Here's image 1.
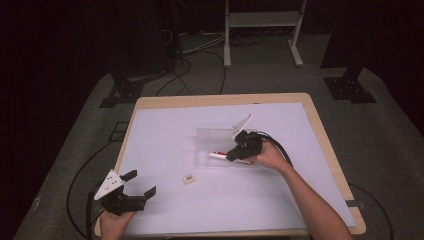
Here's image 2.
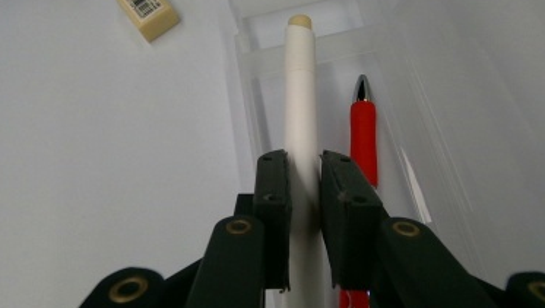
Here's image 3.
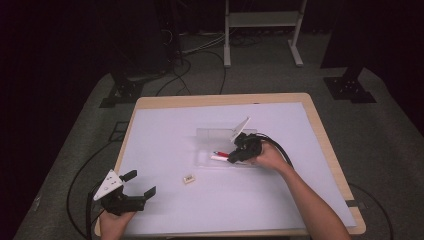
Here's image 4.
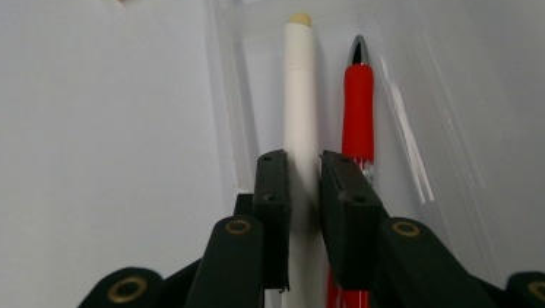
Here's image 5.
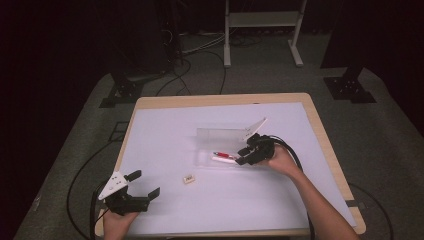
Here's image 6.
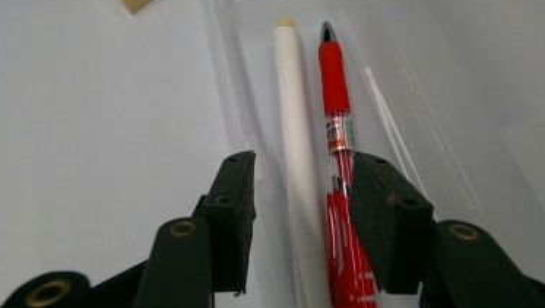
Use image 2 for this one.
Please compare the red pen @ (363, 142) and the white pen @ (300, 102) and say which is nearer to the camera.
From the camera's viewpoint, the closer of the red pen @ (363, 142) and the white pen @ (300, 102) is the white pen.
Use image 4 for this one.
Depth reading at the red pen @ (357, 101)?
The red pen @ (357, 101) sits 116 millimetres from the camera.
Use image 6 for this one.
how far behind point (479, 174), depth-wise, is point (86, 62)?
From the camera, point (86, 62) is more distant than point (479, 174) by 50 millimetres.
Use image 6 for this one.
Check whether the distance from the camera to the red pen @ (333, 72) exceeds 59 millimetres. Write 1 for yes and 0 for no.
1
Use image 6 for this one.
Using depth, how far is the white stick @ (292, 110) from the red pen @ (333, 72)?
distance from the white stick @ (292, 110) to the red pen @ (333, 72) is roughly 27 millimetres
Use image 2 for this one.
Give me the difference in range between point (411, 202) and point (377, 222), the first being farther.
The depth offset of point (411, 202) relative to point (377, 222) is 66 millimetres.
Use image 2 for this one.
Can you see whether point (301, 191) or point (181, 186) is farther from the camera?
For point (301, 191) versus point (181, 186), the deeper object is point (181, 186).
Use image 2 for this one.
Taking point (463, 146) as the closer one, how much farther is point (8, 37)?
Relative to the camera, point (8, 37) is deeper than point (463, 146) by 60 millimetres.
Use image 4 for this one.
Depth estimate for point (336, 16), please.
Point (336, 16) sits 143 millimetres from the camera.
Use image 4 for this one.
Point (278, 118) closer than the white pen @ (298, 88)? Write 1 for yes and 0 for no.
0
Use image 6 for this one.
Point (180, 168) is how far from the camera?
The distance between the lens and point (180, 168) is 151 millimetres.
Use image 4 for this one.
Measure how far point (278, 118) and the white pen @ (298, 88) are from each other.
Straight-line distance, point (278, 118) to the white pen @ (298, 88): 36 millimetres.
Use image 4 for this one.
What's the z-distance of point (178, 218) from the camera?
From the lens, point (178, 218) is about 124 millimetres away.
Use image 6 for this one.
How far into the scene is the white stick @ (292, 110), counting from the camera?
The white stick @ (292, 110) sits 141 millimetres from the camera.
